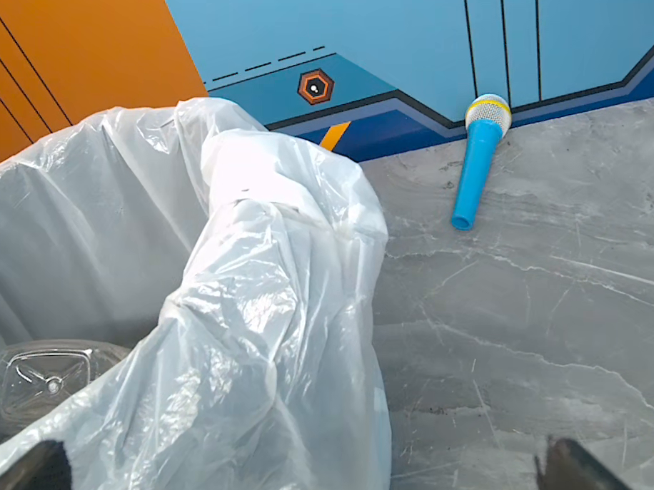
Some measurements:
1. How do pixel 160,289 and pixel 598,215 compare, which is closer to the camera? Return JSON.
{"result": "pixel 160,289"}
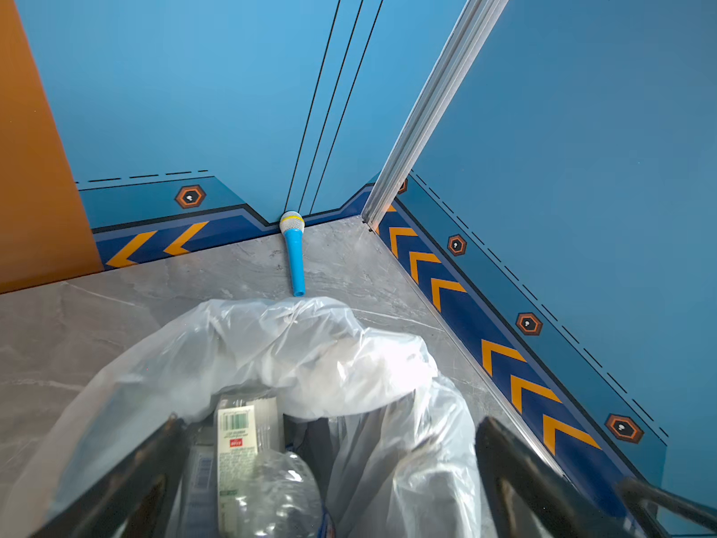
2. How do pixel 549,396 and pixel 614,163 compare, which is closer to the camera? Return JSON.
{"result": "pixel 614,163"}
